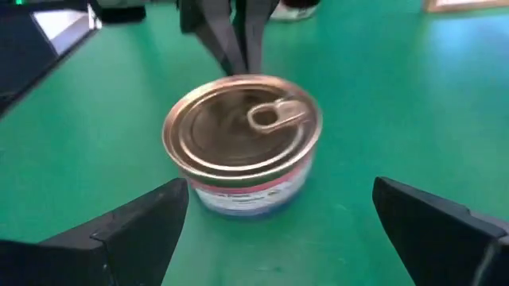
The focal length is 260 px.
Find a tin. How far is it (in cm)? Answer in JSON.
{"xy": [253, 173], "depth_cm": 11.6}
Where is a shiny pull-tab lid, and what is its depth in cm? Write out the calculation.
Pixel: (274, 115)
Edge pixels: (249, 122), (307, 107)
Size in pixels = sqrt((307 - 249)^2 + (122 - 107)^2) = 60 px
True size ≈ 3.2 cm
Distance from the camera = focal length * true size / size in pixels = 260 * 3.2 / 60 = 13.9 cm
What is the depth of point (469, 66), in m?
0.242
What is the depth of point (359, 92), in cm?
22.5
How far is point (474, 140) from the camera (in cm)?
17.6
